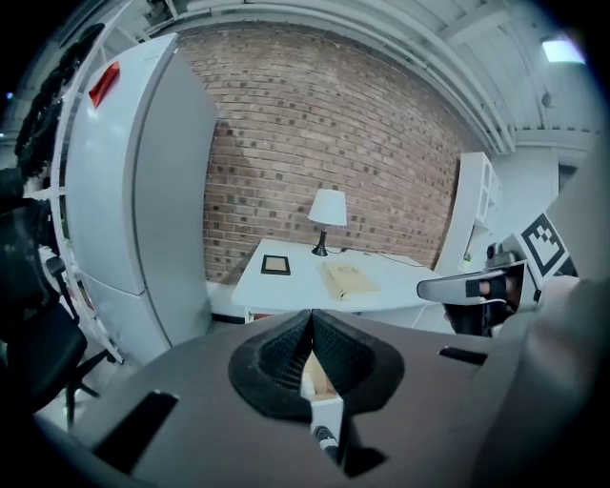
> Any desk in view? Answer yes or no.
Yes.
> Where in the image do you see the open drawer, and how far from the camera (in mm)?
This photo doesn't show any open drawer.
